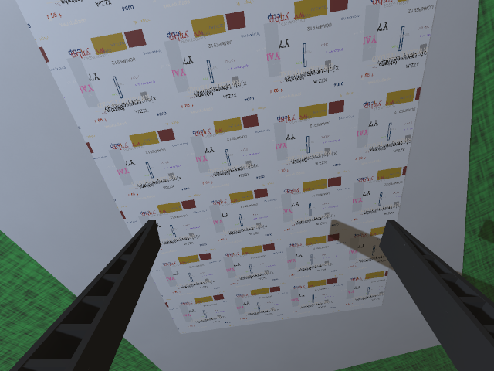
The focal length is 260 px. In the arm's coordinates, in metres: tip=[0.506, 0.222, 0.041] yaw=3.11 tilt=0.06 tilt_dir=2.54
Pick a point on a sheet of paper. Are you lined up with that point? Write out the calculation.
Sheet of paper: at (247, 140)
Going straight down, the gripper lands at: (256, 160)
Error right in the picture: about -0.006 m
Error up in the picture: about 0.015 m
Picture right, in the arm's axes = (cos(yaw), sin(yaw)) = (cos(3.11), sin(3.11)) = (-1.000, 0.032)
Picture up, in the arm's axes = (-sin(yaw), cos(yaw)) = (-0.032, -1.000)
Move = error right * picture right + error up * picture up = -0.006 * (-1.000, 0.032) + 0.015 * (-0.032, -1.000) = (0.006, -0.015) m
Target = tip + move = (0.506, 0.222) + (0.006, -0.015) = (0.512, 0.207) m
Length of the move = sqrt(0.006^2 + (-0.015)^2) = 0.016 m
Lined up (within 0.02 m)? 0.016 < 0.02, so yes
